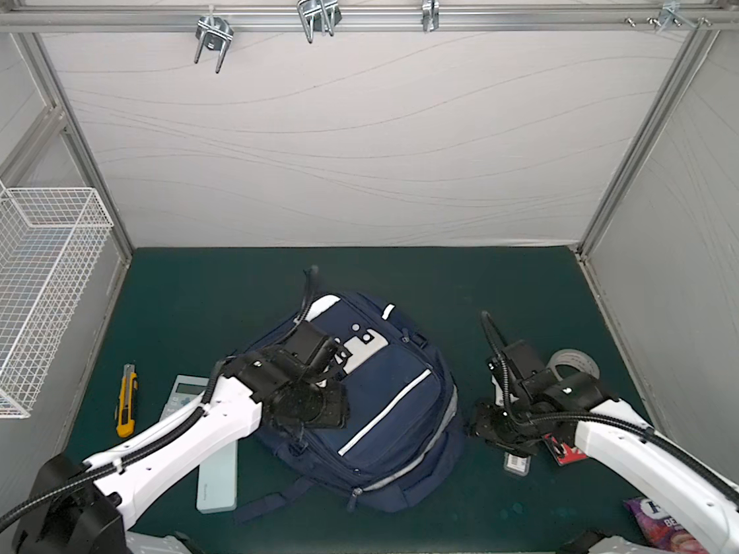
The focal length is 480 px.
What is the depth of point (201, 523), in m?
0.824
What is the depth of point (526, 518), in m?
0.840
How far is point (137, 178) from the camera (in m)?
1.102
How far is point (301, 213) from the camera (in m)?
1.169
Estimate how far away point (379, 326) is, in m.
1.033
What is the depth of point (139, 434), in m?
0.480
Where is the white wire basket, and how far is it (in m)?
(25, 258), 0.780 m
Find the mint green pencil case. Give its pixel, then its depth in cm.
(218, 485), 83.9 cm
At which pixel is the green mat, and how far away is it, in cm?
(155, 286), 120.2 cm
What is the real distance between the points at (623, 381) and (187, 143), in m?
1.053
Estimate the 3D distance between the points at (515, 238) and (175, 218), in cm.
87.1
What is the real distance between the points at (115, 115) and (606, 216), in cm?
113.1
